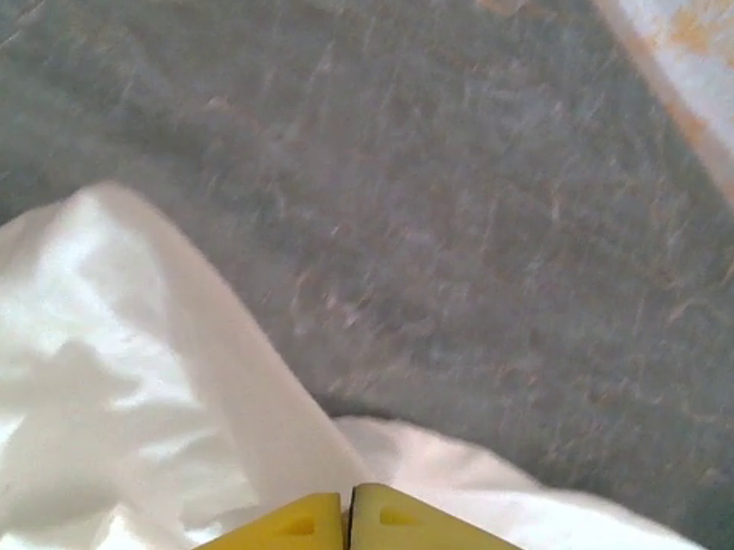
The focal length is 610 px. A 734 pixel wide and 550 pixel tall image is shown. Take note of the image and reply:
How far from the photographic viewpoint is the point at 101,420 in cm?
21.8

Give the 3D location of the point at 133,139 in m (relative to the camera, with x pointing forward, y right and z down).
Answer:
(0.222, -0.086, -0.050)

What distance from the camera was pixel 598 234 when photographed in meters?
0.359

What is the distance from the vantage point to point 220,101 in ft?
0.779

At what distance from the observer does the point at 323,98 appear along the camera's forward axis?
0.260m

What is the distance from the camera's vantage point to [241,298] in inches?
9.85

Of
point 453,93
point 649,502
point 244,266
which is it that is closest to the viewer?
point 244,266

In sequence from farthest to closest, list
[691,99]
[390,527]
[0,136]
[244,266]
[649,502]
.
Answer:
1. [649,502]
2. [691,99]
3. [244,266]
4. [0,136]
5. [390,527]

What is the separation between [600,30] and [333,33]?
0.551 ft

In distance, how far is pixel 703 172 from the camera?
405mm

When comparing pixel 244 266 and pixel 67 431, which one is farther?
pixel 244 266

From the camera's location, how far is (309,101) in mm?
257

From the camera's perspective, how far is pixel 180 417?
0.766 feet

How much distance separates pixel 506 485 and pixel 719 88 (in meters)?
0.264

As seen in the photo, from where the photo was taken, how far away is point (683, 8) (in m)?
0.333

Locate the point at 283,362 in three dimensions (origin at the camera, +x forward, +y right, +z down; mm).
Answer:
(262, -36, 38)

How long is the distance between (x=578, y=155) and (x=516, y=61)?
6.7 cm

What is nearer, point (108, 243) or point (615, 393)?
point (108, 243)

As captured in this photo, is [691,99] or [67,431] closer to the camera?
[67,431]

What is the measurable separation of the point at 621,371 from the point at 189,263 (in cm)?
28.2

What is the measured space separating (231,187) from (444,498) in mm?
185

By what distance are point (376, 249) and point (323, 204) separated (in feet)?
0.111

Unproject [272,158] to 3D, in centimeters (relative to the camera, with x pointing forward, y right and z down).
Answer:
(25.1, -3.9, -4.8)
